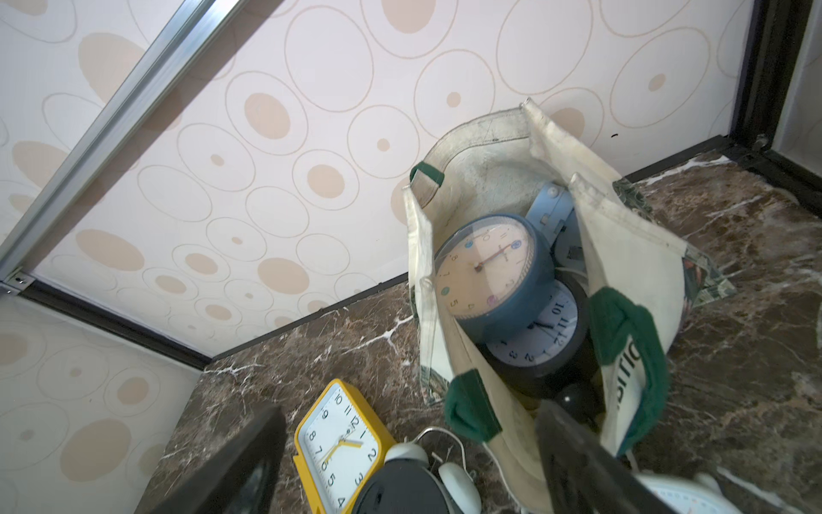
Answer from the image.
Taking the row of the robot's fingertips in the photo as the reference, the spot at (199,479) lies below it.
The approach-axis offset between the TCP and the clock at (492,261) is 0.184 metres.
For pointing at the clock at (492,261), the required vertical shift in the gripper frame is down.
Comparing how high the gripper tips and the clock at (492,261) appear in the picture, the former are lower.
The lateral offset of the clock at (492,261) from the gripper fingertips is 0.078 metres to the right.
